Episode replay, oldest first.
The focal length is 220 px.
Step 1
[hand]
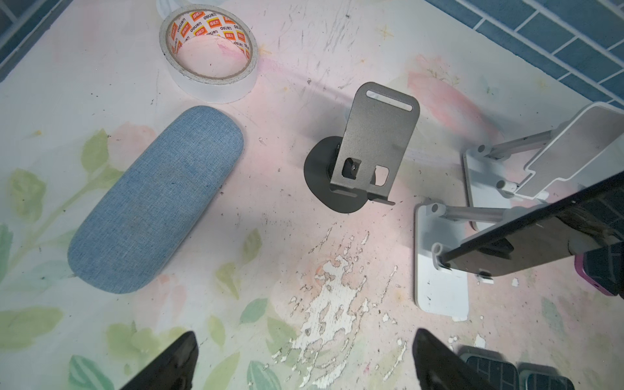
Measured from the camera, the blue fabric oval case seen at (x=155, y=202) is 0.167 meters away.
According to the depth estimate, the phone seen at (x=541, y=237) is 0.155 meters from the camera.
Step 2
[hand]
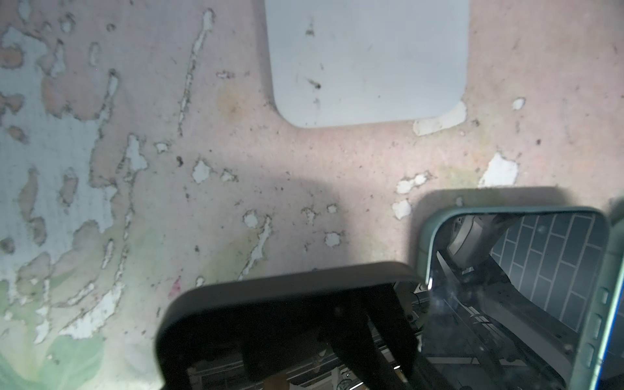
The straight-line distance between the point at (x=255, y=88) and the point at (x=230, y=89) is 0.009 meters.
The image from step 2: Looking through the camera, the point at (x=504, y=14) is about 0.079 meters away.
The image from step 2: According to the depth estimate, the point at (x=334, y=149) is 0.084 meters from the camera.
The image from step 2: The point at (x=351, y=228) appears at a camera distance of 0.090 meters.
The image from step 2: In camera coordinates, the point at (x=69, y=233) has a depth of 0.086 meters.
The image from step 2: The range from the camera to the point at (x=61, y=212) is 0.084 meters.
